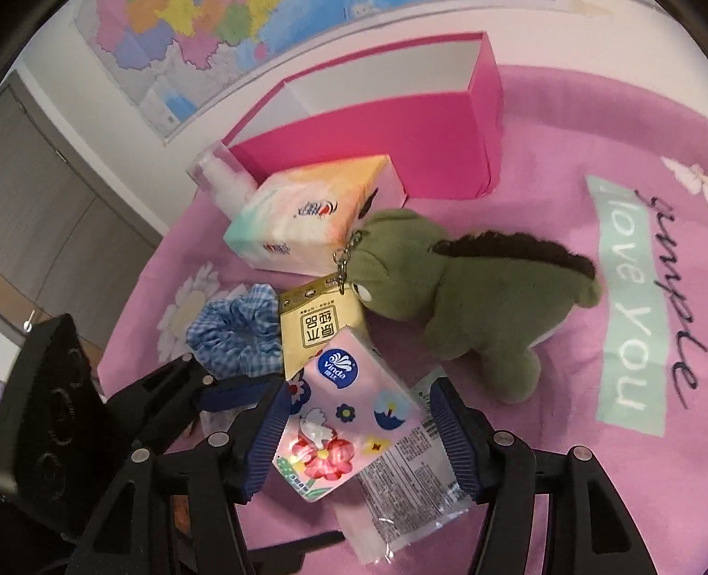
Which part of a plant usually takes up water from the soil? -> The roots
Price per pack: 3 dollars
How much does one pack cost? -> One pack costs 3 dollars.
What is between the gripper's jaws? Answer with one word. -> Tissues
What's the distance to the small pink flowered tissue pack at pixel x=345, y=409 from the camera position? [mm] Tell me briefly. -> Approximately 104 millimetres.
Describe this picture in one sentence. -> A black gripper reaches over a pink cloth with tissue packs, a green plush toy, a blue checked scrunchie and an open pink box on it.
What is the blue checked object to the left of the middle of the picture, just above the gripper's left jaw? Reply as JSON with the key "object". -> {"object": "scrunchie"}
